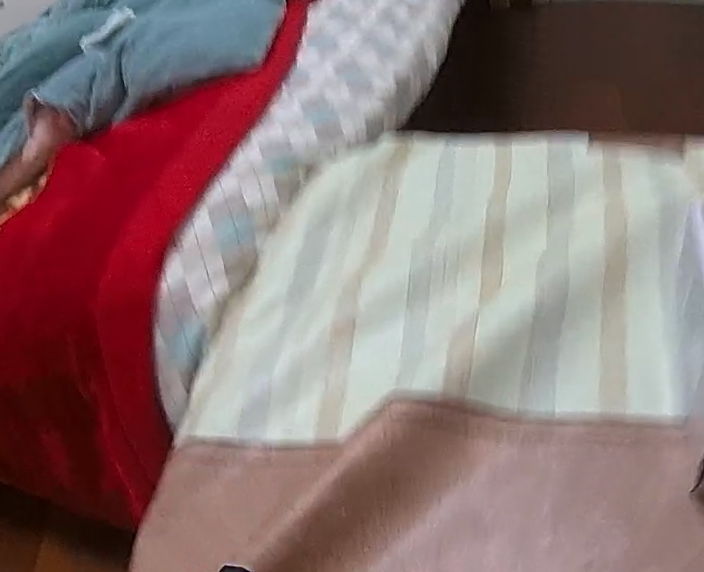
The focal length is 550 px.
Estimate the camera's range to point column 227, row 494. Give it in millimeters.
261
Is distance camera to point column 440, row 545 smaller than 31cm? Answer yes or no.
yes
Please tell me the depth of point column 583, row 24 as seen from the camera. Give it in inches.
66.2
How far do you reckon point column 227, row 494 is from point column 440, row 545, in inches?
4.5
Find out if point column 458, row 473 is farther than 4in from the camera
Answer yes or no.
yes
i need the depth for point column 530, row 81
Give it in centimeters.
142.2
